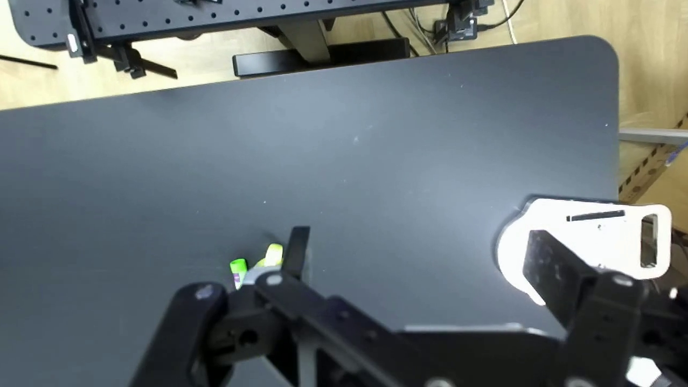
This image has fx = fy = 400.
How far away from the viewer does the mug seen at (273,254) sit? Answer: 26.2 inches
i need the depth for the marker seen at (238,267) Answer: 27.1 inches
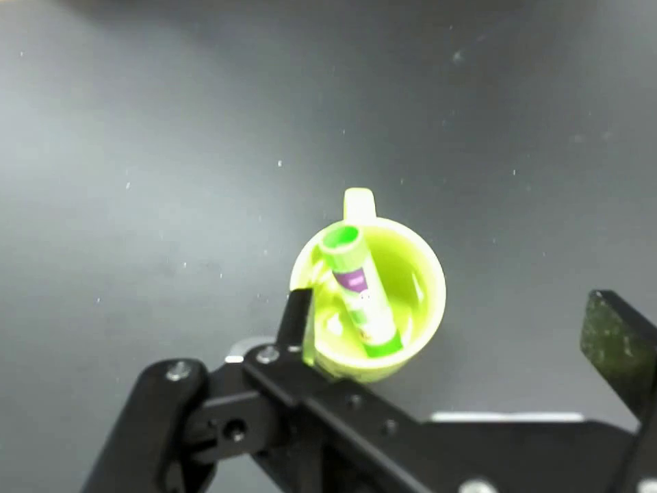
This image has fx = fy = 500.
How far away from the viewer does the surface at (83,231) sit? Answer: 15.5 inches
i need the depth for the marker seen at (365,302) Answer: 11.6 inches
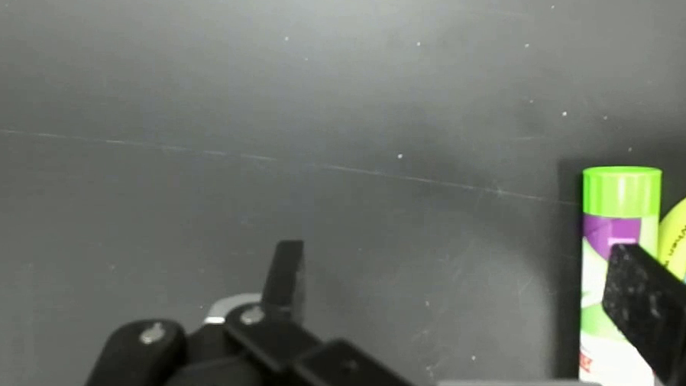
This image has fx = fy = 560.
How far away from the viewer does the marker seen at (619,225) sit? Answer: 7.7 inches
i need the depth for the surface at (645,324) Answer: 5.4 inches
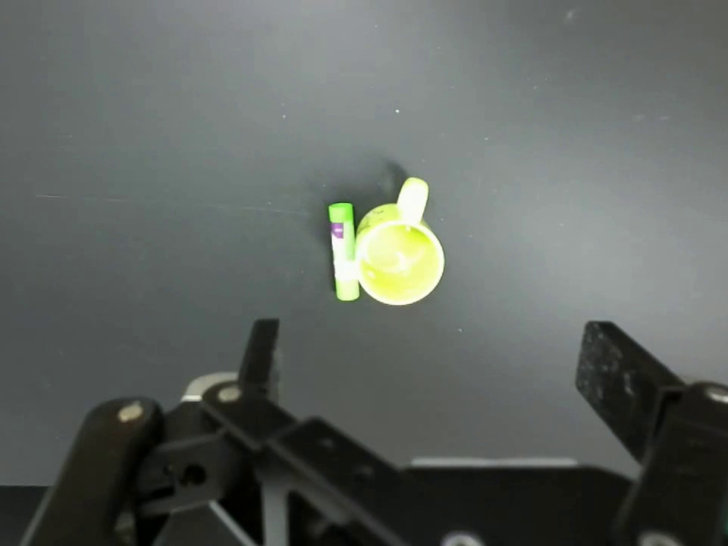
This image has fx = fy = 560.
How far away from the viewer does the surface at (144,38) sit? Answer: 22.4 inches
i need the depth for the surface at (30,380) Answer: 27.1 inches
